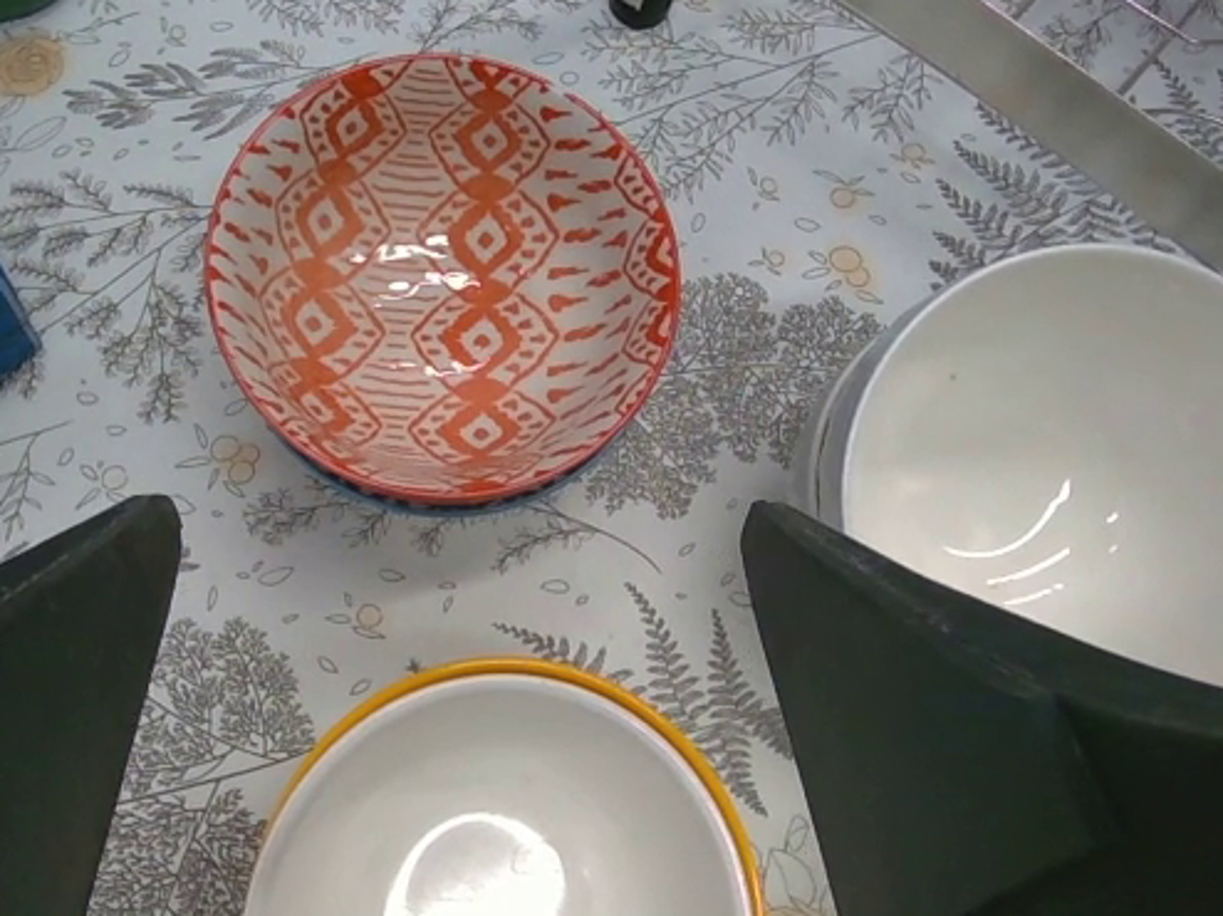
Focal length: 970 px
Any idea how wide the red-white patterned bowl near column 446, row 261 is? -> ~11.6 centimeters
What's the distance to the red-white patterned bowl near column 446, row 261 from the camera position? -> ~28.6 centimeters
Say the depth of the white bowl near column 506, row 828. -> ~26.2 centimeters
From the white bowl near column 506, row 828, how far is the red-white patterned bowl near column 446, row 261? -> ~15.9 centimeters
